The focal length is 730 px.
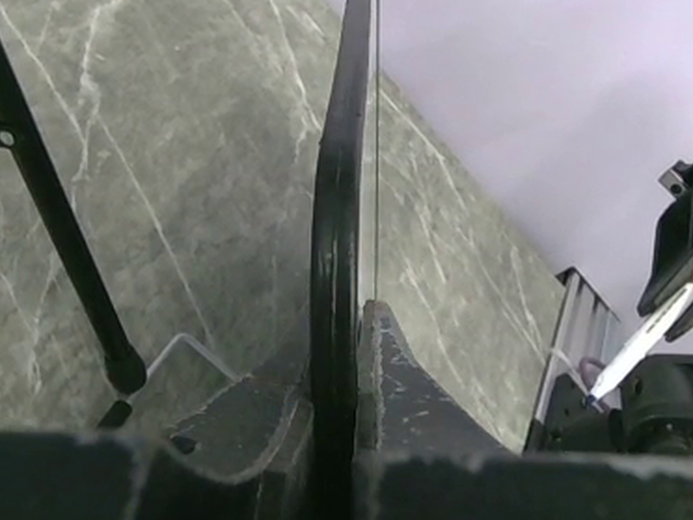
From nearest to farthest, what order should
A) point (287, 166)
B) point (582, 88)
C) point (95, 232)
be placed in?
1. point (95, 232)
2. point (287, 166)
3. point (582, 88)

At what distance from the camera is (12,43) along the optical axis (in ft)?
1.499

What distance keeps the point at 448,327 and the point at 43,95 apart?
363 mm

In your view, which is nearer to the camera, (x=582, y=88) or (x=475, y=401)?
(x=475, y=401)

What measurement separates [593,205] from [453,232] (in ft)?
0.650

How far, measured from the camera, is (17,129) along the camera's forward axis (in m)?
0.283

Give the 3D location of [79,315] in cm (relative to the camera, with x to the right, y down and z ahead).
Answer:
(-14.3, 3.0, 39.8)

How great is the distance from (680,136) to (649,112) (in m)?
0.042

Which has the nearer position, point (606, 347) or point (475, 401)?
point (475, 401)

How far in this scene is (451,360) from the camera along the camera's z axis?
60.8cm

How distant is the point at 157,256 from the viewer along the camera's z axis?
45.4 cm

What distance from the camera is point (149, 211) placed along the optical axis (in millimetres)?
467

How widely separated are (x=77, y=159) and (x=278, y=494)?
1.412 feet

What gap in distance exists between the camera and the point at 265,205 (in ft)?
1.786

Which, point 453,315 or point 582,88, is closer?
point 453,315

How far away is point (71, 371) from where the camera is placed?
14.99 inches

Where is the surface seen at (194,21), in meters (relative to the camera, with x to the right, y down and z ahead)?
(-0.124, -0.196, 0.595)

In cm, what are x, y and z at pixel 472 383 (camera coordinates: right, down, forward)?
(10.6, 10.3, 61.3)

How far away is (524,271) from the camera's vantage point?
30.78 inches

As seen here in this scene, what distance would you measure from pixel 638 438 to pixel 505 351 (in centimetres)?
15.3

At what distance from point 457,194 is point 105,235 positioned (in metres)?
0.420

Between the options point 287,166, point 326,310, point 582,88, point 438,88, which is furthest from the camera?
point 438,88

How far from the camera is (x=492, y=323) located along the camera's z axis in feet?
2.241
